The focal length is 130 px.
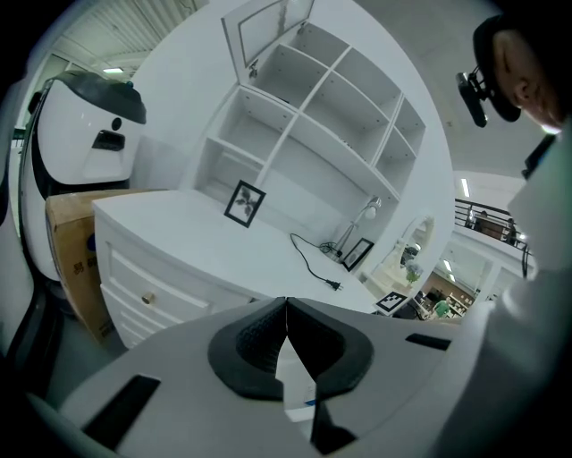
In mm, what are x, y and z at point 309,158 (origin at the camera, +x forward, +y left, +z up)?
(720, -142, 412)

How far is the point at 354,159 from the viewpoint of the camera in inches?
21.57

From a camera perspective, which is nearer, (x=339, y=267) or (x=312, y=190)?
(x=339, y=267)

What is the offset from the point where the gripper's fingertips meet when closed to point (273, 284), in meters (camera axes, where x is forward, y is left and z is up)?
(0.165, 0.031, -0.063)

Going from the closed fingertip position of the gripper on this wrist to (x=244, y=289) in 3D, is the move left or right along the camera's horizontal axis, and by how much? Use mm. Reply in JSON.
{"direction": "left", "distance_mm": 79}

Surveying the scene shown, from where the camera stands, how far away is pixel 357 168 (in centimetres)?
60.8

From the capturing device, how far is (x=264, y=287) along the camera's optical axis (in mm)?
249

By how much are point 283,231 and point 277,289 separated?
22.46 inches

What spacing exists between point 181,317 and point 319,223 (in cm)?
80.9

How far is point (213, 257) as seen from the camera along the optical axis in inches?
9.67

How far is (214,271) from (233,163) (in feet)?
2.102

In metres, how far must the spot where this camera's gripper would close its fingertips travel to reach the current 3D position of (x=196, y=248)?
0.224

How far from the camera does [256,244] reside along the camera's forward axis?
1.385ft

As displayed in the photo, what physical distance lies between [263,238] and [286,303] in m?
0.414

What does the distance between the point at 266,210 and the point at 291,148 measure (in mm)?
381

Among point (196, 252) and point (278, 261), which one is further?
point (278, 261)

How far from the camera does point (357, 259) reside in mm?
661

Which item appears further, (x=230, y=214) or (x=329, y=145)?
(x=329, y=145)

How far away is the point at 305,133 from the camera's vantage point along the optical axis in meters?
0.563

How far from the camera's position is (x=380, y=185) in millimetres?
612

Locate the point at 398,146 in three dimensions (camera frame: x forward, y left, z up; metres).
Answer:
(0.587, -0.675, 0.501)

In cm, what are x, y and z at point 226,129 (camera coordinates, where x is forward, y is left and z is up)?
(51.6, 27.3, 47.1)

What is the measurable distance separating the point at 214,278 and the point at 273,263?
0.601 ft

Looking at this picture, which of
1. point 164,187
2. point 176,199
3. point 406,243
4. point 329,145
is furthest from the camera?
point 406,243

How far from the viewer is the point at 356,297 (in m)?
0.428

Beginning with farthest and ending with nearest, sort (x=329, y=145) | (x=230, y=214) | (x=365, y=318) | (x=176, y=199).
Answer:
(x=329, y=145)
(x=230, y=214)
(x=176, y=199)
(x=365, y=318)

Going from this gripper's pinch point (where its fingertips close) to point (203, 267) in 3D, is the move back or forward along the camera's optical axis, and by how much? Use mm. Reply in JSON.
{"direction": "forward", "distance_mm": 95}
